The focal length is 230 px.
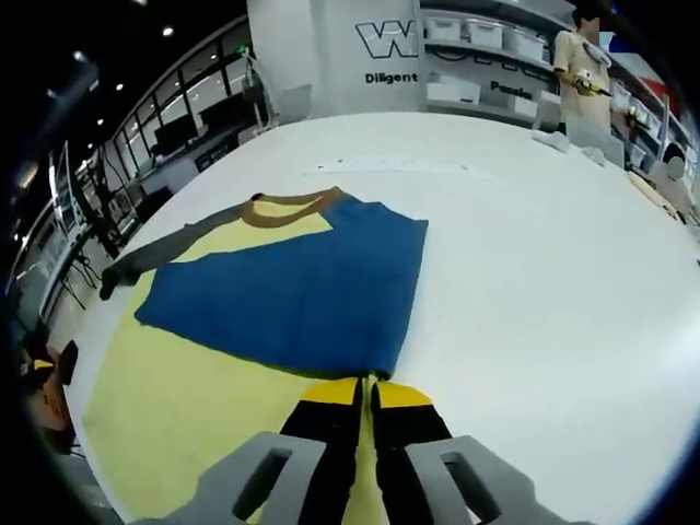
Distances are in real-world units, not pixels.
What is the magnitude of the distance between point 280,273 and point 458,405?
0.532 ft

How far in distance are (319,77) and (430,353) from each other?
8.032ft

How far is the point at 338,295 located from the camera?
0.160m

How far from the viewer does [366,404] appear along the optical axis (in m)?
0.105

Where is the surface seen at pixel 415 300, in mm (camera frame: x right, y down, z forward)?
(37, 18, 159)

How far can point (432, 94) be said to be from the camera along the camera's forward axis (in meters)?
1.318

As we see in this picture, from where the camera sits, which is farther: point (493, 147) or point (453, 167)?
point (493, 147)

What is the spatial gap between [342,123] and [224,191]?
470mm

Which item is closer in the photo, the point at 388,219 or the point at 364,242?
the point at 364,242

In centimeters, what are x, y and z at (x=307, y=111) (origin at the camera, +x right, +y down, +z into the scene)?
(-47.8, -141.9, 160.4)

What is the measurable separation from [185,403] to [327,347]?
0.400 ft

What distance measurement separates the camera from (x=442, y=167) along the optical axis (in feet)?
1.008

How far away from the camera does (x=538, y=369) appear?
10.8cm

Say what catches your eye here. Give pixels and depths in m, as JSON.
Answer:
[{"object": "blue sleeve", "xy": [301, 290], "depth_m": 0.169}]

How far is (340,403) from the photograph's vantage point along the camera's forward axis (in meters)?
0.082

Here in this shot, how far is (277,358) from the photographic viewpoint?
0.441ft

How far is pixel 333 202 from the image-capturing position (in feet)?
0.816

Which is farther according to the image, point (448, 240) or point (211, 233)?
point (211, 233)
